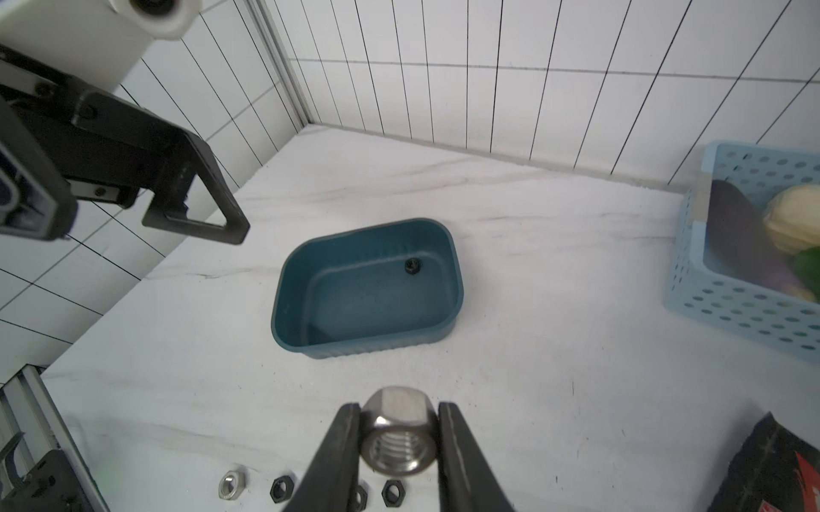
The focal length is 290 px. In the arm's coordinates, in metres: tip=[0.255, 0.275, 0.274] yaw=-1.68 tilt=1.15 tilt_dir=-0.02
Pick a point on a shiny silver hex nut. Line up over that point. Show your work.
Shiny silver hex nut: at (396, 443)
Spot straight below the gripper: (400, 419)
Gap right in the image ≈ -0.001 m
Gap up in the image ≈ -0.006 m
Image right, in the arm's axes = (cos(yaw), sin(yaw)) = (cos(-1.68), sin(-1.68)) = (-0.109, -0.994)
Image up, in the arm's axes = (-sin(yaw), cos(yaw)) = (0.994, -0.109)
Move = gap right * image right + gap up * image up = -0.001 * (-0.109, -0.994) + (-0.006) * (0.994, -0.109) = (-0.006, 0.002) m
Target = tip + move = (0.255, 0.275) + (-0.006, 0.002) = (0.249, 0.277) m
Length of the move = sqrt((-0.006)^2 + 0.002^2) = 0.006 m
Lined up before moving (within 0.02 m)? 0.006 < 0.02, so yes
